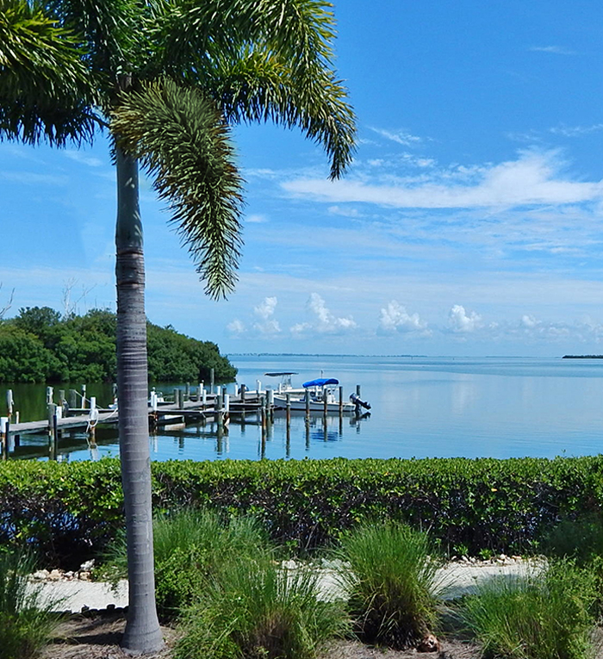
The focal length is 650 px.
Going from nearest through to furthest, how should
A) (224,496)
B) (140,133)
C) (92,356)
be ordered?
(140,133) < (224,496) < (92,356)

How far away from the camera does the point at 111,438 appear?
100.0 ft

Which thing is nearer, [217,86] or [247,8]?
[247,8]

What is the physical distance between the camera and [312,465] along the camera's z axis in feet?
25.8

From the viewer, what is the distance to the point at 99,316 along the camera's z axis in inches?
3076

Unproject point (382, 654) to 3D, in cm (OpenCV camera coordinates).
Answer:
(58, 233, 468)

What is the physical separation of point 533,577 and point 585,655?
77 centimetres

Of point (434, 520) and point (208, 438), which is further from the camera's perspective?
point (208, 438)

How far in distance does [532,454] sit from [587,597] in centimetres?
2474

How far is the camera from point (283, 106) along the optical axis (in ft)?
19.4

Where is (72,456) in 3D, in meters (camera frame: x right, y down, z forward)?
(-9.23, 5.14, 26.38)

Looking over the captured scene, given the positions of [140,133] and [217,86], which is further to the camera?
[217,86]

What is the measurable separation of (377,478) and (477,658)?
3095 mm

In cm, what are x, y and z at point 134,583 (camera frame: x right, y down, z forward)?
(-119, 181, 466)

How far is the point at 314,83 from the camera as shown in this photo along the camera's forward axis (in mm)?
5332

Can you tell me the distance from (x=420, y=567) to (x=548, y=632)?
1.00 meters

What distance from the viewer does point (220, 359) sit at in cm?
7756

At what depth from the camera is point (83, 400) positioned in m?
34.3

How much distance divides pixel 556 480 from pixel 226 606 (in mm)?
4981

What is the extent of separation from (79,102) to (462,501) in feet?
19.3

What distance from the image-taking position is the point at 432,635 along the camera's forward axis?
4.88 meters

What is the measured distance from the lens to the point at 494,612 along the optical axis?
453 centimetres

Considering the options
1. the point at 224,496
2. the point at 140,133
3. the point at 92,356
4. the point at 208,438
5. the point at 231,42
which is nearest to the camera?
the point at 140,133
